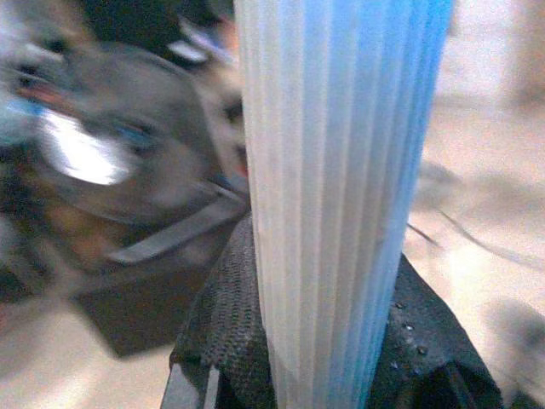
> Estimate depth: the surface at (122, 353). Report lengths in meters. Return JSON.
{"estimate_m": 0.976}
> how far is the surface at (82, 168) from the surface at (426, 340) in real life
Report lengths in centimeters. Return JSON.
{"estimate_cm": 94.2}
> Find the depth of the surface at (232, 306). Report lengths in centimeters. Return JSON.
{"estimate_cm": 6.0}
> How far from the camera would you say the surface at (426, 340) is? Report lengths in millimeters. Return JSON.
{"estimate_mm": 56}
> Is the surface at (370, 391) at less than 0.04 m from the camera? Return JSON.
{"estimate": false}
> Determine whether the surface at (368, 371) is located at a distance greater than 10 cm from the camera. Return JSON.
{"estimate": false}
